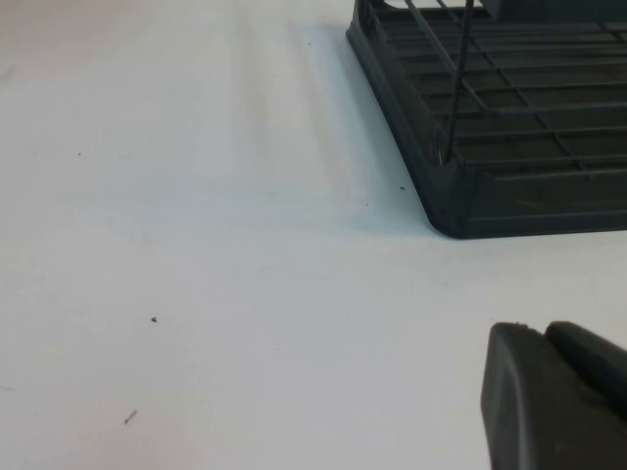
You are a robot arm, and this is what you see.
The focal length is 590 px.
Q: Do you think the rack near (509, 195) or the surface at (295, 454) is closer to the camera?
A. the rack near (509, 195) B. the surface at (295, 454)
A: B
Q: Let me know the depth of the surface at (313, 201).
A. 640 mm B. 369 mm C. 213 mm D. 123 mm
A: B
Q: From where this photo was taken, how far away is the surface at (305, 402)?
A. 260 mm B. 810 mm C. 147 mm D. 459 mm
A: A
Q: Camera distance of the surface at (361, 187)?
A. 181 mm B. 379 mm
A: B
